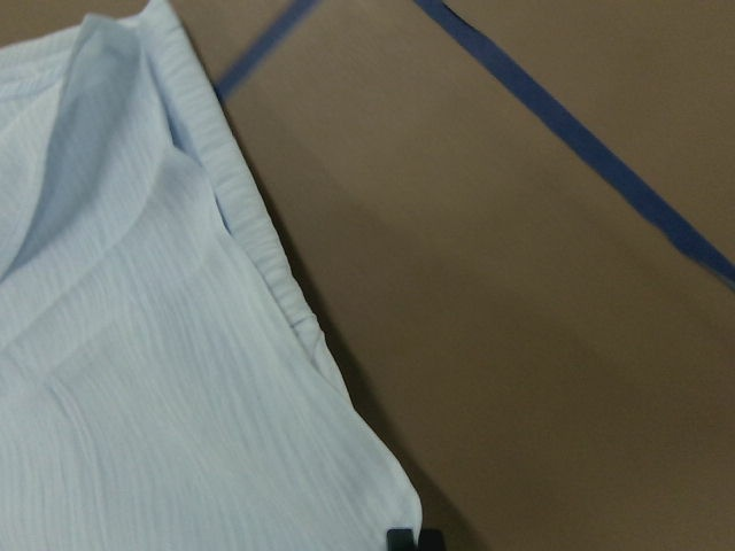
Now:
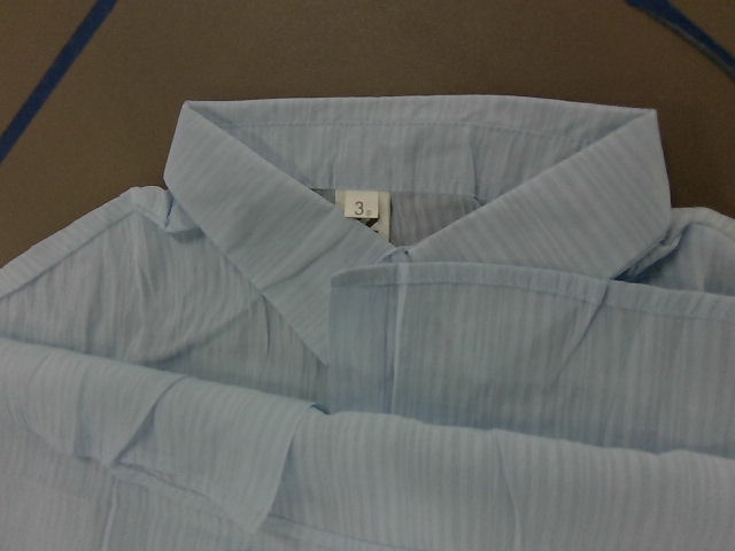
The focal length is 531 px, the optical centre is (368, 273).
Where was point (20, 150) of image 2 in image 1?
out of view
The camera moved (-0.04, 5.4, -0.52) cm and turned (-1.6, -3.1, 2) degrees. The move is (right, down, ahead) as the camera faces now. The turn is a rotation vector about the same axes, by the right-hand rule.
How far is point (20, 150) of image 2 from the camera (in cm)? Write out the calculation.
Same point in image 1: out of view, so can't triangulate
Depth by eye: about 27.9 cm
